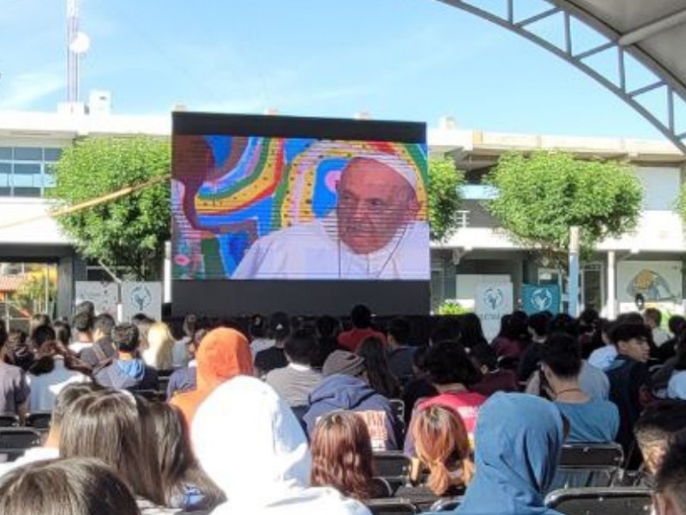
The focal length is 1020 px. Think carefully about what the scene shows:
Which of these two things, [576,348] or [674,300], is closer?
[576,348]

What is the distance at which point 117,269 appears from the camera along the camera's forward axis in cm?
2833

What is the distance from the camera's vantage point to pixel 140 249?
2742 centimetres

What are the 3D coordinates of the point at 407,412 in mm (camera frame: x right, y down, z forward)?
(384, 918, 6059)

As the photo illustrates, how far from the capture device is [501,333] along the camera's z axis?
9008 millimetres

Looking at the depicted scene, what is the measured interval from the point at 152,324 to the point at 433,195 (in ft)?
69.7

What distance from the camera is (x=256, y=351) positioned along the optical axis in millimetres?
8672

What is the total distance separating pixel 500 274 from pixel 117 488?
3589cm

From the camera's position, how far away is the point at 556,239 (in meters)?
31.9

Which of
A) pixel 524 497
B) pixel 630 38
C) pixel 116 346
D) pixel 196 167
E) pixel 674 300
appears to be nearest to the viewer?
pixel 524 497

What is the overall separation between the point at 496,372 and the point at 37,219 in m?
24.6

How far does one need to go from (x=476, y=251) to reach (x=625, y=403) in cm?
2868

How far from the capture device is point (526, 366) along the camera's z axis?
273 inches

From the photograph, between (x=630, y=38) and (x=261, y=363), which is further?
(x=630, y=38)

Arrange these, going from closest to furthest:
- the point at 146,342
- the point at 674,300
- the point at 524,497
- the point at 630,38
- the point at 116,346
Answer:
the point at 524,497, the point at 116,346, the point at 146,342, the point at 630,38, the point at 674,300

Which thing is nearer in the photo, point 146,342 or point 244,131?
point 146,342

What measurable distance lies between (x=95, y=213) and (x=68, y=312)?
5.57 metres

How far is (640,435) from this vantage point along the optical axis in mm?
3072

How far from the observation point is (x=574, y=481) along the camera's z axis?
14.0 ft

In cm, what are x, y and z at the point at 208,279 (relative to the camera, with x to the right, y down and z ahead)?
(-186, 30, 1418)

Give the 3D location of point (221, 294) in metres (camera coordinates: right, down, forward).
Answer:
(-1.70, 0.52, 14.29)

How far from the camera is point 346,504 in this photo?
2410 mm

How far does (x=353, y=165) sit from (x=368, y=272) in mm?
1568
